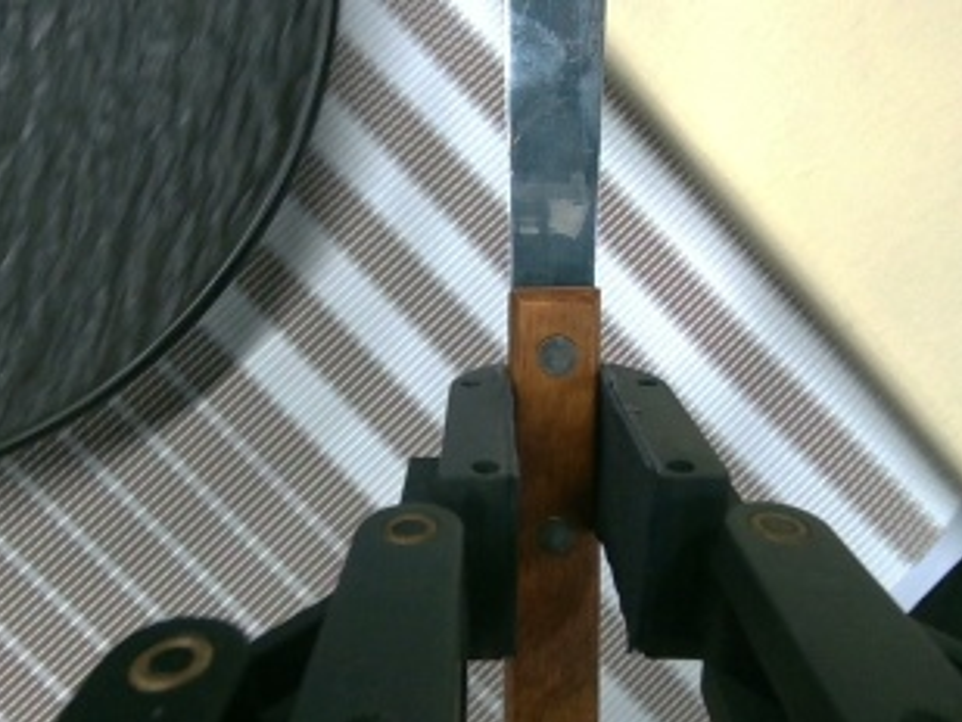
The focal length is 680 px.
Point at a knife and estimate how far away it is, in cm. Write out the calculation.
Location: (555, 54)
Endpoints: (513, 371), (597, 372)
Apparent span = sqrt((597 - 513)^2 + (372 - 371)^2) = 84 px
Physical span ≈ 1.1 cm
Depth = focal length * physical span / apparent span = 680 * 1.1 / 84 = 8.9 cm
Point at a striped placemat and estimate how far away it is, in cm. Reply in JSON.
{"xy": [179, 508], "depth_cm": 15.5}
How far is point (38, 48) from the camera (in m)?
0.14
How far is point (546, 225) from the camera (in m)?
0.09
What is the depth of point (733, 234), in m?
0.17
